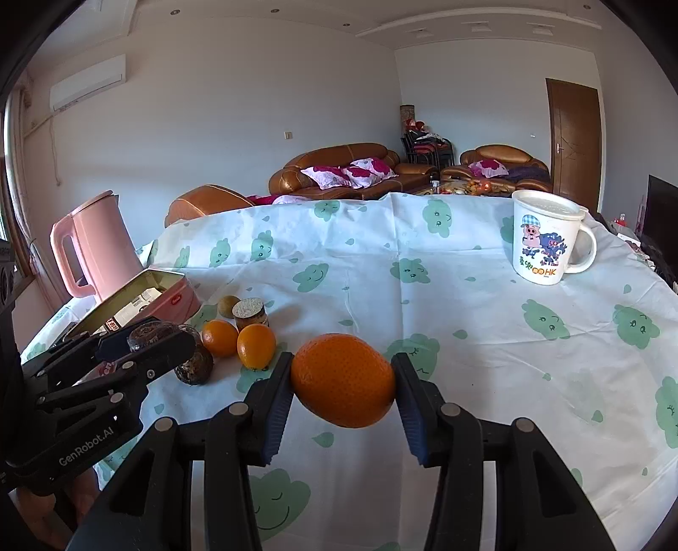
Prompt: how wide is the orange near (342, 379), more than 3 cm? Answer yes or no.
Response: Yes

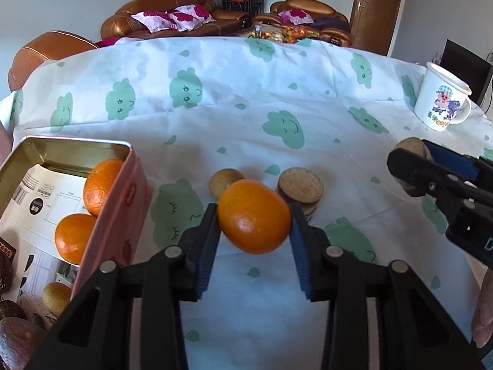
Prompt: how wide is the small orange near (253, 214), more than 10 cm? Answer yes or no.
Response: No

